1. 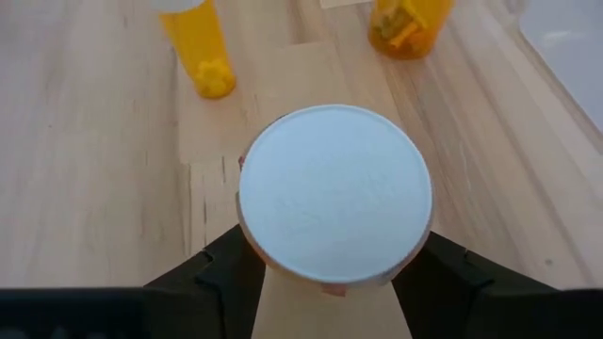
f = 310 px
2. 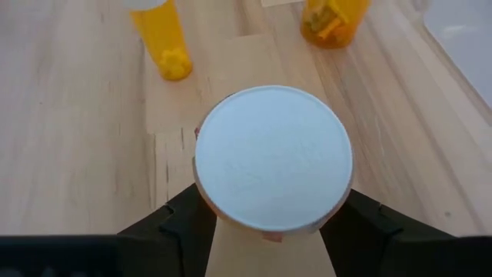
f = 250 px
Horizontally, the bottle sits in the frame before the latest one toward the right.
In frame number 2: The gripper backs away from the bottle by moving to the left.
